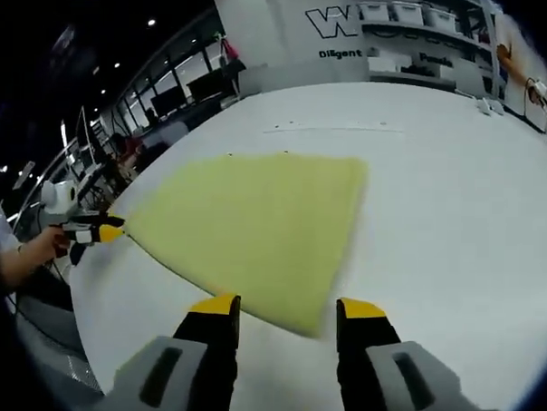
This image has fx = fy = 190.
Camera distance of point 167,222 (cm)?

I'd estimate 25.1 cm.

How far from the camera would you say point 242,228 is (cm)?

It's 20.0 cm away.

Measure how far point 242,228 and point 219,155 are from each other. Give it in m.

My estimate is 0.236 m.

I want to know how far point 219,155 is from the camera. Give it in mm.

381 mm, roughly.

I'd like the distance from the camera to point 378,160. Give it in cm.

Roughly 22.5 cm.

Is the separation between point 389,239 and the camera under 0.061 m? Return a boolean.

false

